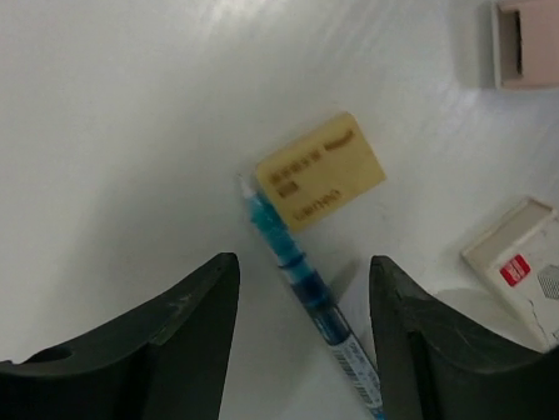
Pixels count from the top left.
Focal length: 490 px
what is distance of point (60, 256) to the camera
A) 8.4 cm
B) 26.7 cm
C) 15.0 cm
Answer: C)
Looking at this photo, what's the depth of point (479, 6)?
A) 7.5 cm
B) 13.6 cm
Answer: B)
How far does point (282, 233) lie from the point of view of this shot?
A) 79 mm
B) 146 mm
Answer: B)
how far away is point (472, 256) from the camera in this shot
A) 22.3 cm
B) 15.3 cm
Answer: B)
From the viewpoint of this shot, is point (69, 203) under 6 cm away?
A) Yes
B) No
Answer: B)
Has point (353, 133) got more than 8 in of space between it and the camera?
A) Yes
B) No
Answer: B)
